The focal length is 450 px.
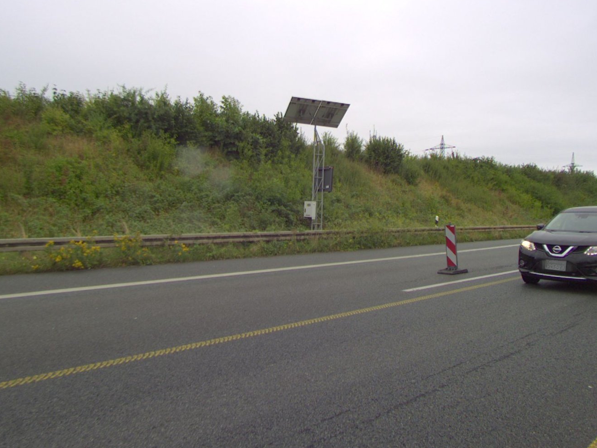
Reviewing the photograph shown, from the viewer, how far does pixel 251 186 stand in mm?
22771

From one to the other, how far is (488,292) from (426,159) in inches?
1385

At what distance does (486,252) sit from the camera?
1707 centimetres

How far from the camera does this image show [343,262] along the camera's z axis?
1300cm

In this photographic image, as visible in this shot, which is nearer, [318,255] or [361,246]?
[318,255]

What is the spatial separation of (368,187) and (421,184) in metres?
8.72

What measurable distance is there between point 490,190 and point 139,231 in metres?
38.5

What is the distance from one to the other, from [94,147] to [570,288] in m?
18.4

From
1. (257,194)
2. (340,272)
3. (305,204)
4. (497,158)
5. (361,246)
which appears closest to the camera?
(340,272)

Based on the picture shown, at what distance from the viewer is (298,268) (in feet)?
38.3

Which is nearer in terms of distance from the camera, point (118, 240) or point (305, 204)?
point (118, 240)

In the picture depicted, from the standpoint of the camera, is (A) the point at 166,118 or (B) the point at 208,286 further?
(A) the point at 166,118

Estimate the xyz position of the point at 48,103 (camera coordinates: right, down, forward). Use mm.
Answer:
(-11572, -5395, 20456)

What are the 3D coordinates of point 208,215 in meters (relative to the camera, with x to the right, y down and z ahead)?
(-3.65, -0.33, 18.14)

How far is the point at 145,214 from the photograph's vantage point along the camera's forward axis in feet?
55.6

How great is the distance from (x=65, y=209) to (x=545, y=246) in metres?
14.6

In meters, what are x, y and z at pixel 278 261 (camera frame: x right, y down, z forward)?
(-0.60, 1.05, 13.39)

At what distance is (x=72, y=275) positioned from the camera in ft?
32.3

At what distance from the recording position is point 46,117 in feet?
63.8

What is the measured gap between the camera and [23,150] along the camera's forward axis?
17157mm

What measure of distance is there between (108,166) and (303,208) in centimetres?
902

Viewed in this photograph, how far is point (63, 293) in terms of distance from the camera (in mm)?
7849

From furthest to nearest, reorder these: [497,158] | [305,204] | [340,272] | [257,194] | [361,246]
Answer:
[497,158], [257,194], [305,204], [361,246], [340,272]
